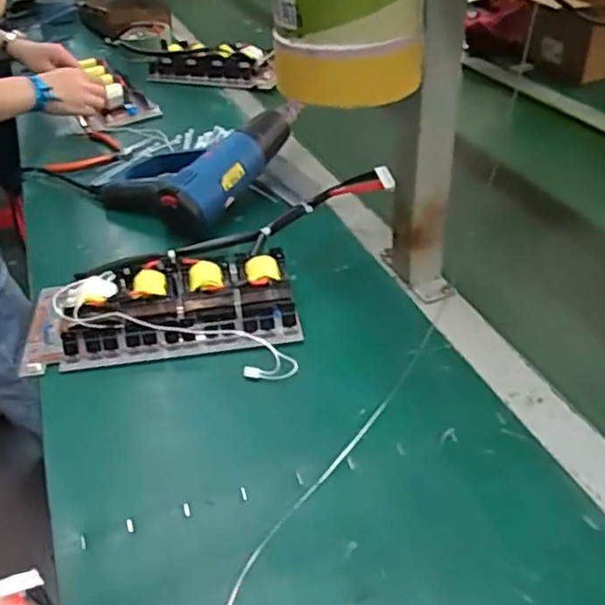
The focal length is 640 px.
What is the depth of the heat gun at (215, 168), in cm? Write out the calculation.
Endpoints: (98, 191), (298, 114)
Real size ~ 30.3 cm
Apparent size = sqrt((298 - 98)**2 + (191 - 114)**2) = 214 px
Depth = focal length * real size / apparent size = 640 * 30.3 / 214 = 90.6 cm
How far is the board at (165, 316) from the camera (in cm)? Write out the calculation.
Endpoints: (32, 314), (299, 314)
Real size ~ 28.1 cm
Apparent size = 299 - 32 = 267 px
Depth = focal length * real size / apparent size = 640 * 28.1 / 267 = 67.4 cm
